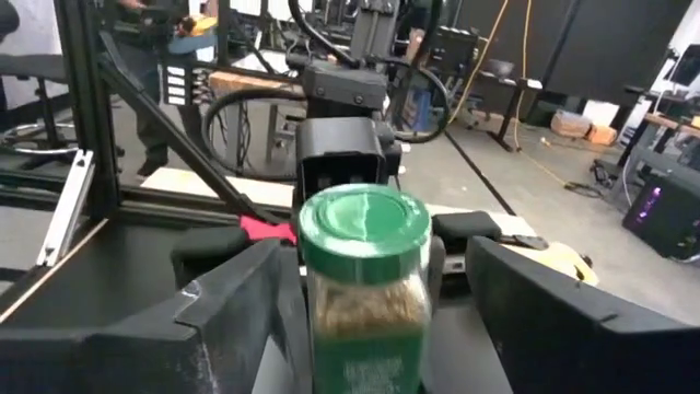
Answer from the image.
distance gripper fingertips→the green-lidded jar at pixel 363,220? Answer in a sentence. The Euclidean distance from the gripper fingertips to the green-lidded jar at pixel 363,220 is 1.3 cm.
